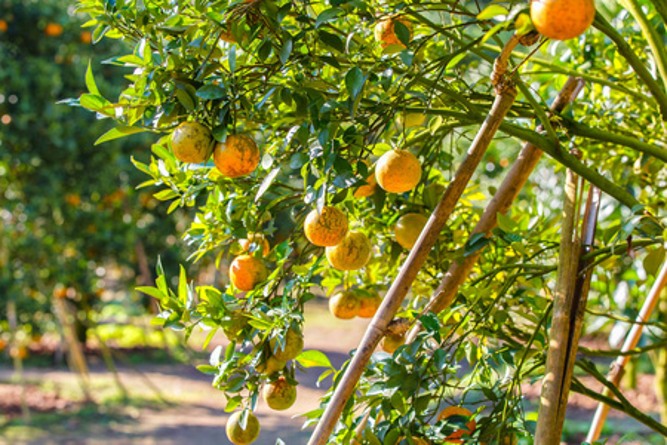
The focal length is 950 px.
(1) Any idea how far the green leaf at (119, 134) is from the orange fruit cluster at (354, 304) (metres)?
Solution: 0.591 metres
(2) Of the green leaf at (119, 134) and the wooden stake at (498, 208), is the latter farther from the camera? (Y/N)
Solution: Y
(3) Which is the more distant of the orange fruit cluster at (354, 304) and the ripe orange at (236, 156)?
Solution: The orange fruit cluster
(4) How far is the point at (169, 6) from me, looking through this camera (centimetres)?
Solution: 140.0 centimetres
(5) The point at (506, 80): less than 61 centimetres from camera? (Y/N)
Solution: N
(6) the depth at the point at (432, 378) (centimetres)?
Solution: 142.7 centimetres
